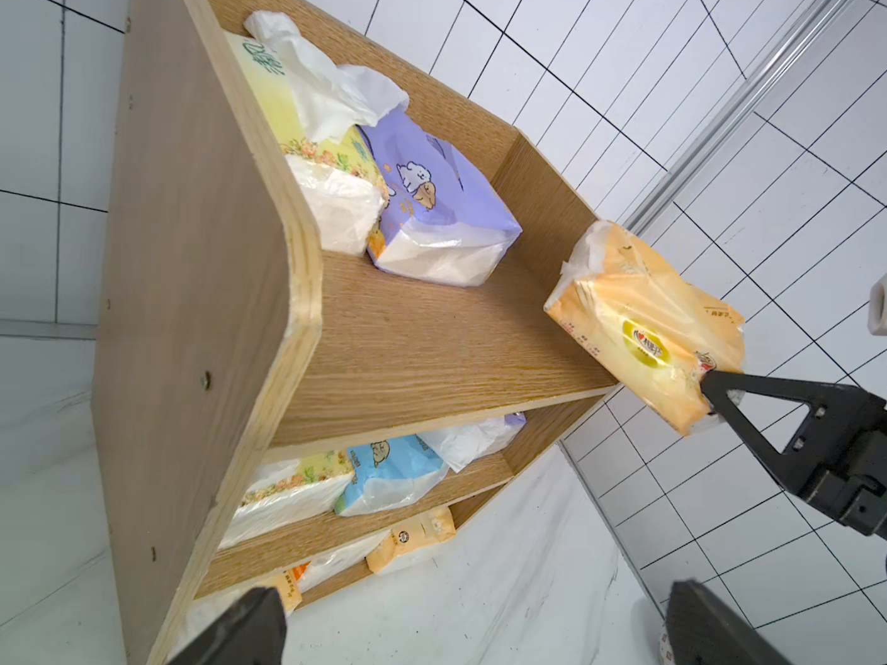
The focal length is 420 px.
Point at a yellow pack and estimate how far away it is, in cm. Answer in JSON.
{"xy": [659, 331], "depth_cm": 26.0}
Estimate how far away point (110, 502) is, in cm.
35.7
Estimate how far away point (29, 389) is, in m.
0.40
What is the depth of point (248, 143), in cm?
13.0
